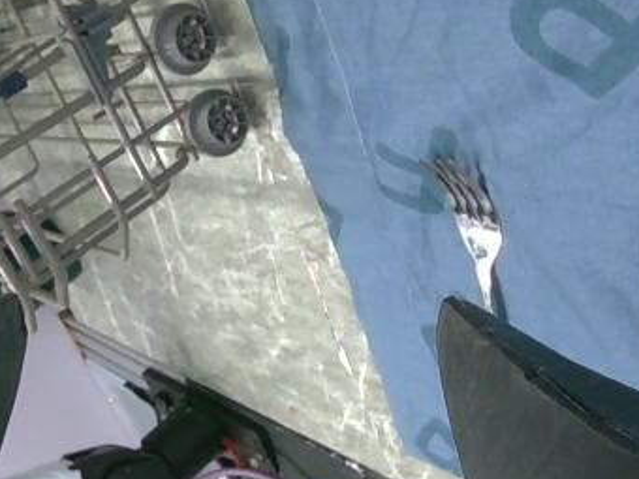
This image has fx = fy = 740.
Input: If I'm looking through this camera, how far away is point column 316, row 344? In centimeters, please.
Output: 49.8
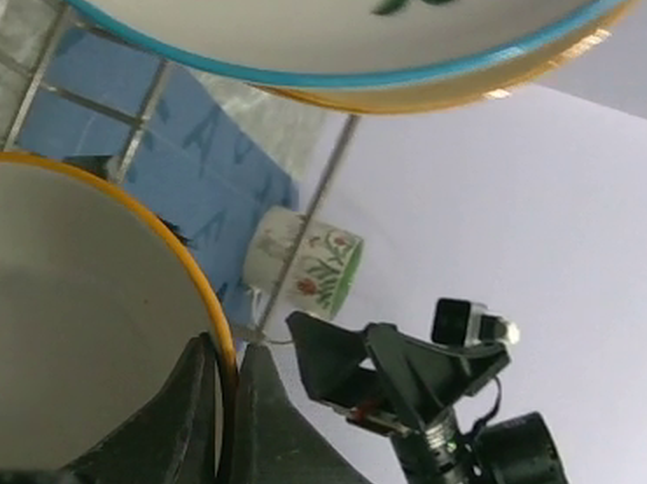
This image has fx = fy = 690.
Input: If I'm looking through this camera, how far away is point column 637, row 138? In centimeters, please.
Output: 87.3
